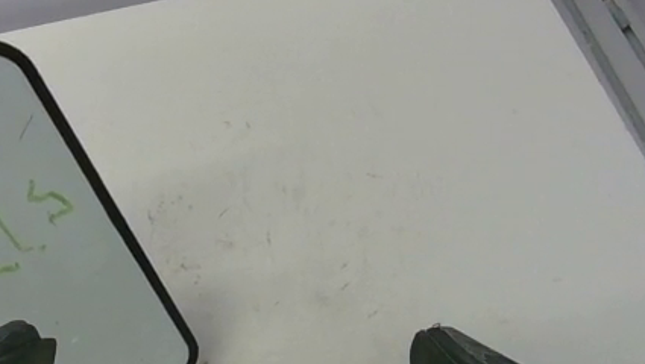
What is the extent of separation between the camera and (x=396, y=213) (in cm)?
45.5

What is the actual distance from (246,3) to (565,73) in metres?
0.268

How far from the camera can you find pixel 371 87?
1.728ft

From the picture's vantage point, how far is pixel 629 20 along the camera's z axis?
0.582 meters

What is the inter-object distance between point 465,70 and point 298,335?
0.833ft

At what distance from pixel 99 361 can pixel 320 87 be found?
11.18 inches

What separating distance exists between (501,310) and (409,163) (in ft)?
0.412

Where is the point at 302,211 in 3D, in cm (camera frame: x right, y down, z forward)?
(-1.4, 2.1, 45.8)

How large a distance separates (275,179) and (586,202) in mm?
207

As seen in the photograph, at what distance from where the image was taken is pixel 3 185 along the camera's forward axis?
0.916 ft

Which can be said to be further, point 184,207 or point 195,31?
point 195,31

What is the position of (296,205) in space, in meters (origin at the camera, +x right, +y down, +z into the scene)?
(-0.019, 0.017, 0.462)

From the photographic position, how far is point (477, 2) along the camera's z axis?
57.9 centimetres

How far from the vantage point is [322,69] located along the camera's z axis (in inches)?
21.34

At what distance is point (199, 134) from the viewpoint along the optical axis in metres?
0.506

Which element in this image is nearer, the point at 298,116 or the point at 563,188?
the point at 563,188

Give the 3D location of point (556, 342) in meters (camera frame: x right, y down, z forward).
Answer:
(0.135, 0.094, 0.393)

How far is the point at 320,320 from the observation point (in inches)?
16.03

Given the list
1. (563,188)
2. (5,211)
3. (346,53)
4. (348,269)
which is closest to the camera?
(5,211)

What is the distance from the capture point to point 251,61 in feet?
1.809

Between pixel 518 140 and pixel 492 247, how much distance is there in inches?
3.66

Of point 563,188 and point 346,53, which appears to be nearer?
point 563,188

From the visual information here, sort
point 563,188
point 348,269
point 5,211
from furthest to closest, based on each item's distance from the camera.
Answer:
point 563,188 → point 348,269 → point 5,211
